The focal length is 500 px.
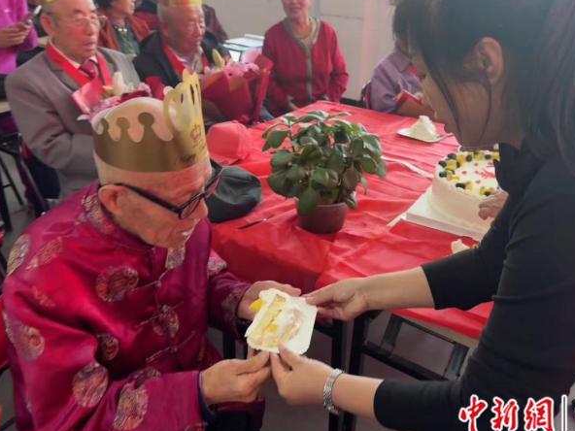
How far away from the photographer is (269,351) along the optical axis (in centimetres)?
114

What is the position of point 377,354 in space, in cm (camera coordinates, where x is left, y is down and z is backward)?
(-27, 42, -153)

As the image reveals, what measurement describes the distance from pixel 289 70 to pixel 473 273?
9.54 feet

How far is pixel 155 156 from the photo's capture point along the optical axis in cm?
101

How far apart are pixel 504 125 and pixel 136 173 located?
2.31 ft

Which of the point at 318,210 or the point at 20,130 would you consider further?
the point at 20,130

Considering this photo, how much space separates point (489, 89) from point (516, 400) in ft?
1.67

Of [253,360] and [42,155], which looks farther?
[42,155]

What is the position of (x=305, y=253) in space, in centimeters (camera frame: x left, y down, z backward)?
(-6, 12, -159)

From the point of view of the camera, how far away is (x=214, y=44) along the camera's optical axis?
3.36 metres

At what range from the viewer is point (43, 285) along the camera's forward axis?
3.31 ft

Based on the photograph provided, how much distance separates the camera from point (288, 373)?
110 centimetres

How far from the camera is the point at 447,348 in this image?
233cm

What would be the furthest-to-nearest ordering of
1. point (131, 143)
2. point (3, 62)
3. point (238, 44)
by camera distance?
point (238, 44) > point (3, 62) > point (131, 143)

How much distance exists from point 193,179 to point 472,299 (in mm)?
721

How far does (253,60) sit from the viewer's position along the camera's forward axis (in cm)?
310

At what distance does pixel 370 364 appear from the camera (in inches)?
88.0

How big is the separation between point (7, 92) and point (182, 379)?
5.51 ft

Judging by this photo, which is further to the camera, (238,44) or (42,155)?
(238,44)

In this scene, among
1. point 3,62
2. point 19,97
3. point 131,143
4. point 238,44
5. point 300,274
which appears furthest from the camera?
point 238,44

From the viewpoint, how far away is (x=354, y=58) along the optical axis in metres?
5.41

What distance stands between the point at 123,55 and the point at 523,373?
2.44 metres

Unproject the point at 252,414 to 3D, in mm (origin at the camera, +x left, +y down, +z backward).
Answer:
(94, 530, -1361)
